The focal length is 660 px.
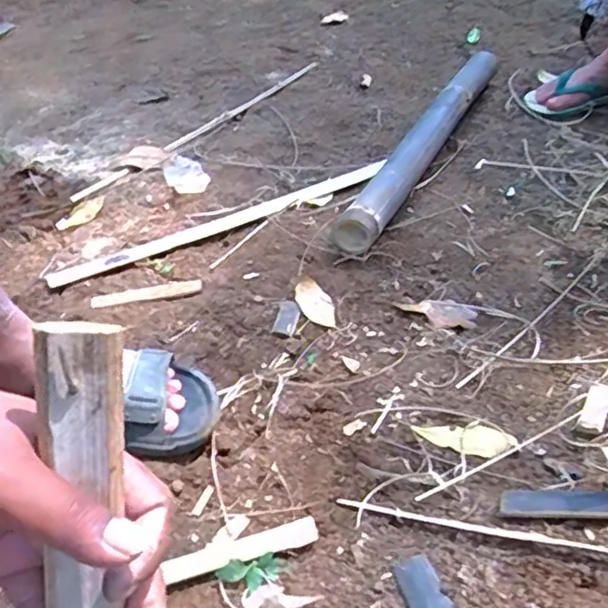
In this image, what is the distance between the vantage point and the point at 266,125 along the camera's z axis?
1.285 meters

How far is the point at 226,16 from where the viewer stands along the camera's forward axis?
1.750 m

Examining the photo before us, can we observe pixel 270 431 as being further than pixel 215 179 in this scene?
No

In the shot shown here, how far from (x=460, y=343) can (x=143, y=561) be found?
1.862 feet

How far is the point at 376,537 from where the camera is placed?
1.925 feet

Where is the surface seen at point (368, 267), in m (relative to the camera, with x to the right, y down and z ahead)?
(0.088, -0.050, 0.903)

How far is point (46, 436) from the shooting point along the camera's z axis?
0.254m

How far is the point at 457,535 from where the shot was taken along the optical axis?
22.26 inches

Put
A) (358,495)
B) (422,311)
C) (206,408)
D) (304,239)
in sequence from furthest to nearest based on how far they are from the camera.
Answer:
(304,239) > (422,311) > (206,408) > (358,495)

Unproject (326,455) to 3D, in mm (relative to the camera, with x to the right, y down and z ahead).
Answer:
(23, 153, 667)

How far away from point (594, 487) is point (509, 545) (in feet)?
0.346

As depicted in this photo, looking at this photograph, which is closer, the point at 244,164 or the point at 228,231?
the point at 228,231

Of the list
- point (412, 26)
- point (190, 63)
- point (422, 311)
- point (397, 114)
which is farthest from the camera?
point (412, 26)

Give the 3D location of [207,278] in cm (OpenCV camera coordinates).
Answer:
(-12.9, -3.4, 88.7)

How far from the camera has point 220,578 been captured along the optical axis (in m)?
0.559

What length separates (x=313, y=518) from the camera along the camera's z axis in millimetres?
590

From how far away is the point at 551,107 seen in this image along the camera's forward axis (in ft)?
4.174

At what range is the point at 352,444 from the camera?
674 mm

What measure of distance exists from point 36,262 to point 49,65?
2.541 feet

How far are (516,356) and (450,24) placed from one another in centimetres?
111.9

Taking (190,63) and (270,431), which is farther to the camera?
(190,63)

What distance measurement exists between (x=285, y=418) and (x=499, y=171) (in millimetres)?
639

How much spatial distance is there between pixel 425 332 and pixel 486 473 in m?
0.220
